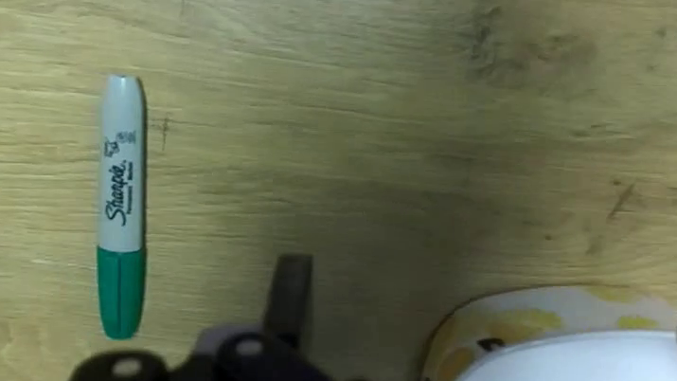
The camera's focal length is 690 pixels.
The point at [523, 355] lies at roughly 327 mm from the camera.
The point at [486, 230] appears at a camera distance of 373 mm.
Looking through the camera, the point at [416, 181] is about 363 mm away.
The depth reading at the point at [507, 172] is 363 mm.
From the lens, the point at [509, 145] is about 358 mm away.
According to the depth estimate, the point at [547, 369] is 329 mm from the camera.
